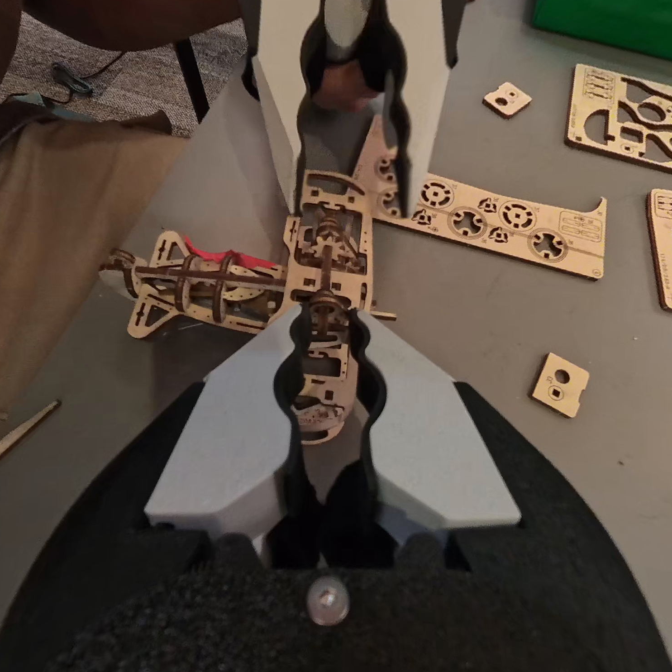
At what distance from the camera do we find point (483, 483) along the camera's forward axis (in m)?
0.069

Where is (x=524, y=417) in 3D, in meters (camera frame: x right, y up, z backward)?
(0.101, -0.044, -0.193)

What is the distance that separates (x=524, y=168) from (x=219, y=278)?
22.8 cm

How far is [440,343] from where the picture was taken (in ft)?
0.679

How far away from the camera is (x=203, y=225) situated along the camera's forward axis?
0.229 m

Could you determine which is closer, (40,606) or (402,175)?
(40,606)

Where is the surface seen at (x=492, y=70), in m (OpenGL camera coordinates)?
(0.125, 0.211, -0.299)

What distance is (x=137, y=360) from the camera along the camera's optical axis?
0.194 meters

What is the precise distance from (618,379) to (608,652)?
200 millimetres

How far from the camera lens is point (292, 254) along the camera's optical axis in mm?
168

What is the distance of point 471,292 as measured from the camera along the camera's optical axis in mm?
221

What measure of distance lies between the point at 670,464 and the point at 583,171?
19.8 cm

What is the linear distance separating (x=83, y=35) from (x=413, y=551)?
0.413 m

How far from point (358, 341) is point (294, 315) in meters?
0.024

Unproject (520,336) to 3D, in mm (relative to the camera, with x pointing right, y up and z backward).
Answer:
(107, 0, -211)

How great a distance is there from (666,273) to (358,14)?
0.232 metres

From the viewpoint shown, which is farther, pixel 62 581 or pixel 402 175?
pixel 402 175

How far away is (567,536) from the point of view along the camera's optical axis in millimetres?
60

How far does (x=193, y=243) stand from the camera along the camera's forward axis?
22.3 centimetres

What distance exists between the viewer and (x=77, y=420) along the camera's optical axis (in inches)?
7.08
